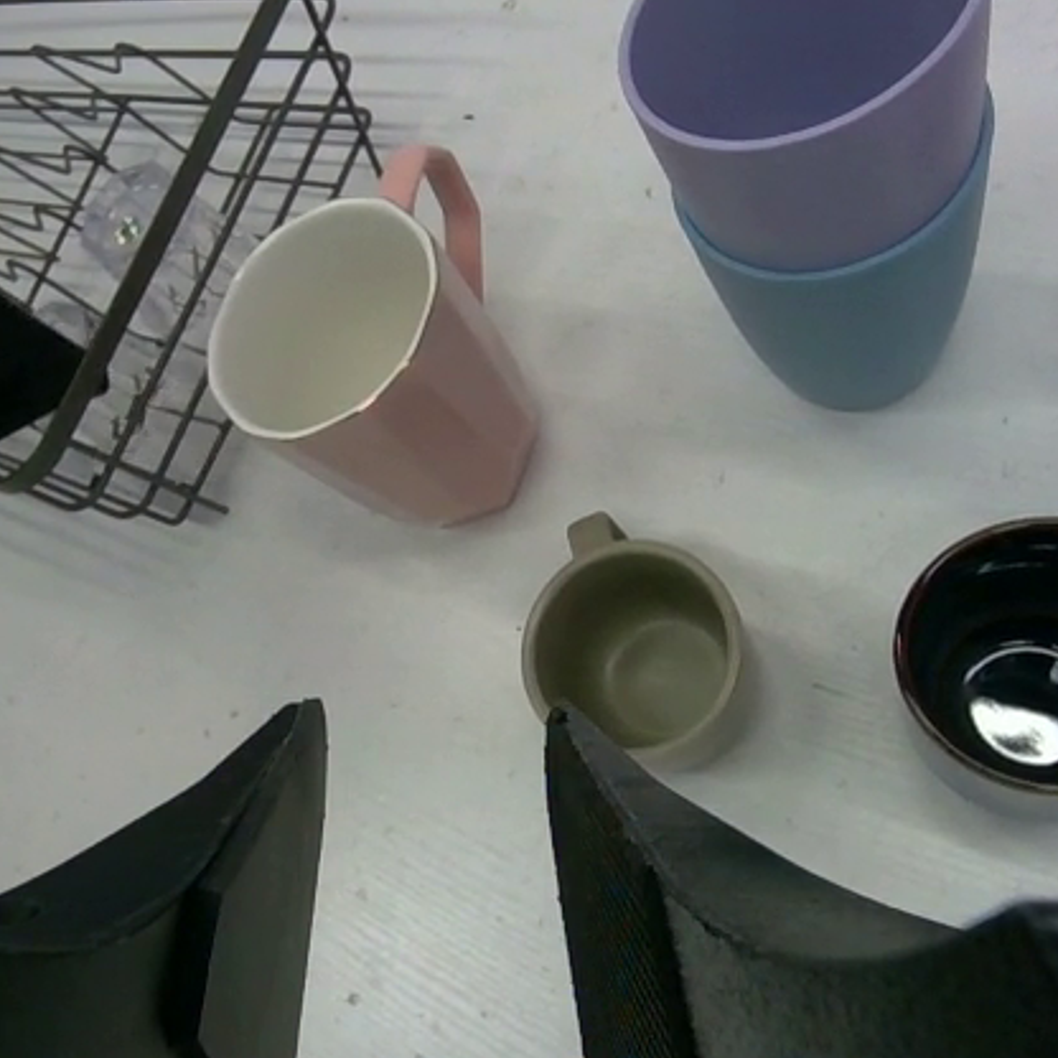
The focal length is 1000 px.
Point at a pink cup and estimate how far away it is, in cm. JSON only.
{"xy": [359, 357], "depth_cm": 35.2}
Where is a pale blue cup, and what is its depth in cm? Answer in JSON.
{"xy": [853, 334], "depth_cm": 27.0}
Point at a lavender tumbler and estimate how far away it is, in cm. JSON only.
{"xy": [807, 90], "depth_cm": 26.4}
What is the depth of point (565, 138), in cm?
42.3
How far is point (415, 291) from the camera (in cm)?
32.4
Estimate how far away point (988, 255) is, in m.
0.328
